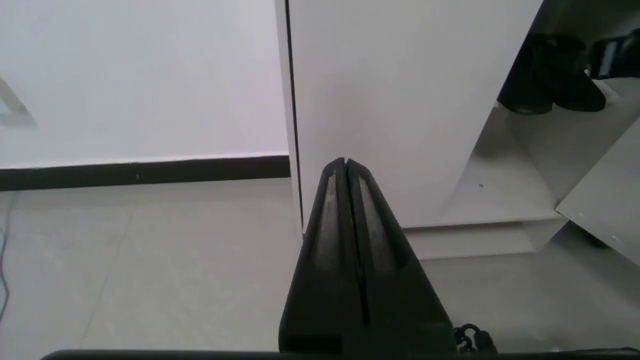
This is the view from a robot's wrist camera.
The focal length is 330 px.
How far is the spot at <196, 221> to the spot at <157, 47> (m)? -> 0.314 m
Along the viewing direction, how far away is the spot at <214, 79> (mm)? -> 541 mm
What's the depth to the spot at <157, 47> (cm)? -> 49.8 cm
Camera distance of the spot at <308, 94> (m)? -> 0.308 m
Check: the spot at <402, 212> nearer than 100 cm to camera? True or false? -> true
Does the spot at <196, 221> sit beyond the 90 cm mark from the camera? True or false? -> false
